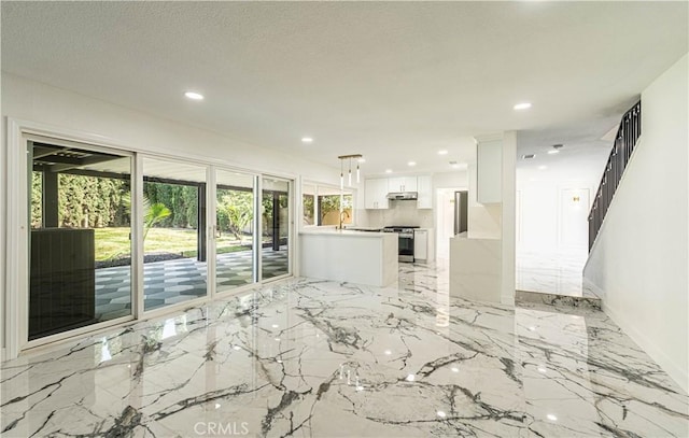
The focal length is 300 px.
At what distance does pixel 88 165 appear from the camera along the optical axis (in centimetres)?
318

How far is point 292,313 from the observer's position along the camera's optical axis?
3703 mm

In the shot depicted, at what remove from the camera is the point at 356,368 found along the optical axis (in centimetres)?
239

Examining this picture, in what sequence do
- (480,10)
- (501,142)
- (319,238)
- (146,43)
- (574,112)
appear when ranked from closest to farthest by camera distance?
(480,10)
(146,43)
(574,112)
(501,142)
(319,238)

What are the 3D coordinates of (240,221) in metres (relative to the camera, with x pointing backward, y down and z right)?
(-4.92, 0.03, -1.68)

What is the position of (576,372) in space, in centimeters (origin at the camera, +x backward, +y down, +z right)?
(-233, 118, 177)

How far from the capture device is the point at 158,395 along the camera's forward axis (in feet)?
6.70

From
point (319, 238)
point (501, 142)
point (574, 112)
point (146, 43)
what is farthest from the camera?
point (319, 238)

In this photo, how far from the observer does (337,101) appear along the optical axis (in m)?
3.08

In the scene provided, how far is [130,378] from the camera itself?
2.26 metres

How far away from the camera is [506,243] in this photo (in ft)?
13.5

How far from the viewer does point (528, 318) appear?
11.8 ft

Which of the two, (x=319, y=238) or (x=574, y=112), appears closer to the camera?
(x=574, y=112)

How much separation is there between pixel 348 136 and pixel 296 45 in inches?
93.0

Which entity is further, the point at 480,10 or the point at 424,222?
the point at 424,222

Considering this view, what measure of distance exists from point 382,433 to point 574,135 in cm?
466

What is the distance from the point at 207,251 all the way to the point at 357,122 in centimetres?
271

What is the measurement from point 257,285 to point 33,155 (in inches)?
124

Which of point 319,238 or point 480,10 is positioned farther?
point 319,238

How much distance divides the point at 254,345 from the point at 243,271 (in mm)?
2561

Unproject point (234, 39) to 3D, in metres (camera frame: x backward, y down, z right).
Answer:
(-2.00, -1.18, -0.73)

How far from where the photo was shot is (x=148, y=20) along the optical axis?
5.96 feet

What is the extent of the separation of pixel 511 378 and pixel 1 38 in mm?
4235
